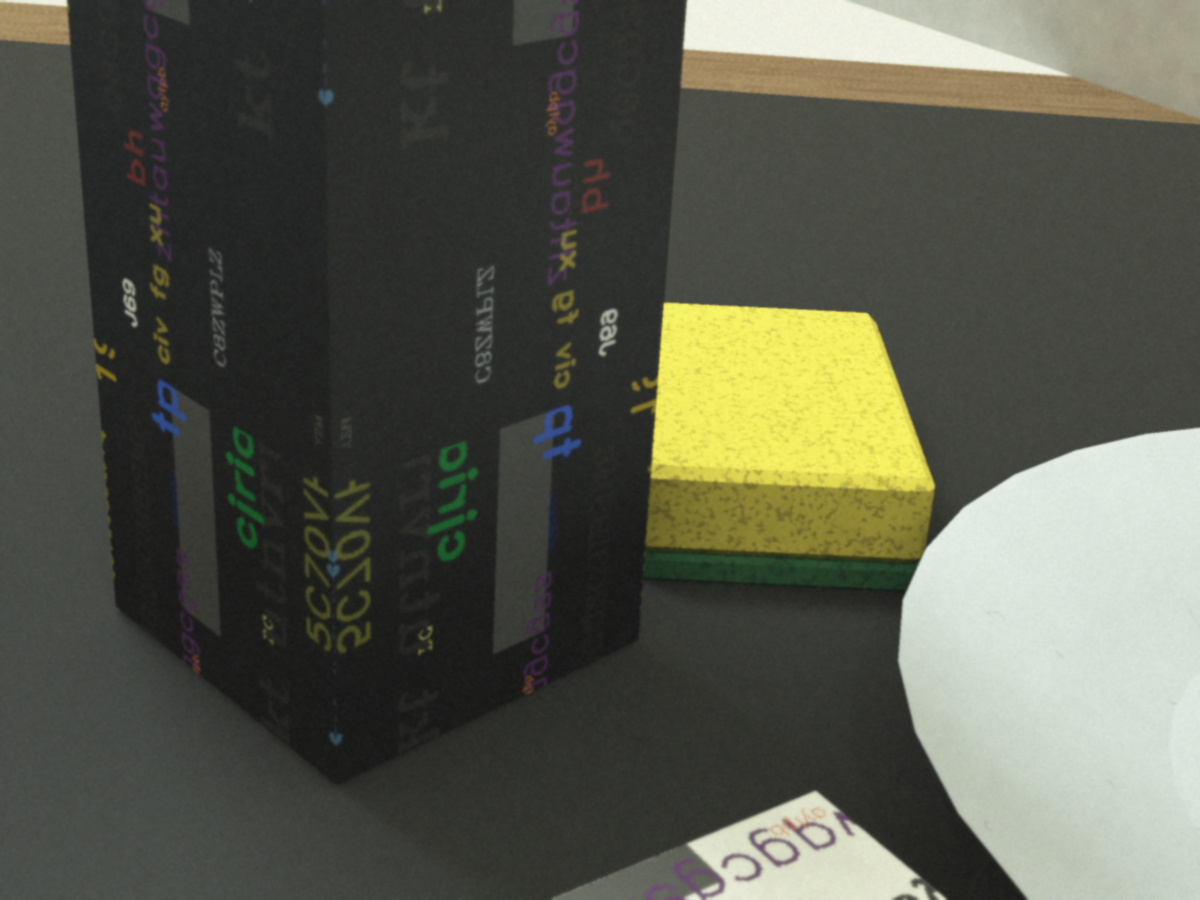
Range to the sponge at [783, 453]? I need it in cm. 33.9
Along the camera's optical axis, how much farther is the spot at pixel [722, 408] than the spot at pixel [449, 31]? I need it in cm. 11.6
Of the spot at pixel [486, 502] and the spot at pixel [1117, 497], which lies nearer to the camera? spot at pixel [486, 502]
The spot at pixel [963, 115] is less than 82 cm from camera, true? Yep
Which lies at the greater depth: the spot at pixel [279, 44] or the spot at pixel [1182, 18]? spot at pixel [1182, 18]
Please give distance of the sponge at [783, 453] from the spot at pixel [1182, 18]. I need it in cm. 429.1
